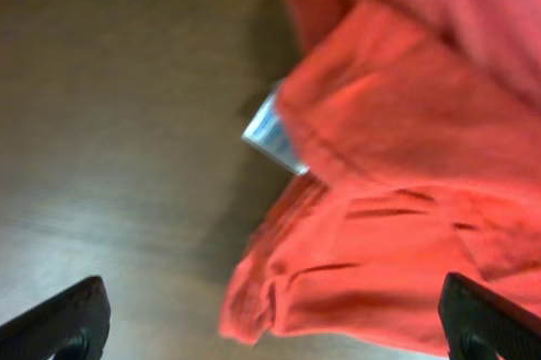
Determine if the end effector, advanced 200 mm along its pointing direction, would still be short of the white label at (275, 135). nope
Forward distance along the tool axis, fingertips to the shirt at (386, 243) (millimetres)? Estimated 91 mm.
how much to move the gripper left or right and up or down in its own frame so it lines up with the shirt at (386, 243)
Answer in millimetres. The gripper should go 62 mm to the right and 54 mm down.
